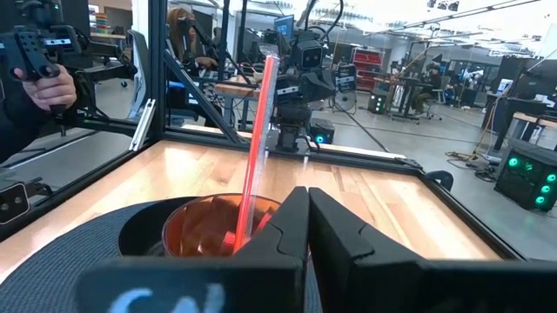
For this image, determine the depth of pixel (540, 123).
about 3116 mm
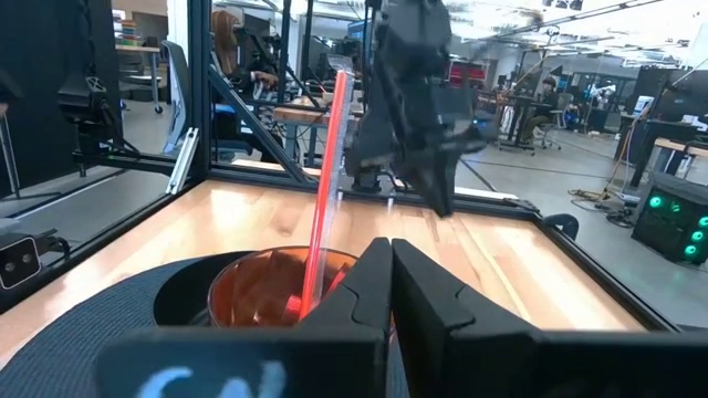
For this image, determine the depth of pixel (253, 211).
about 668 mm
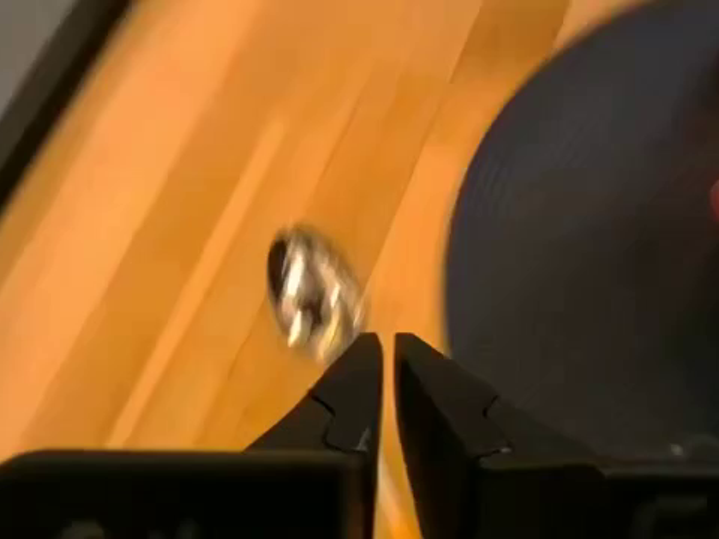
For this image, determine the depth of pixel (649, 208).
about 248 mm
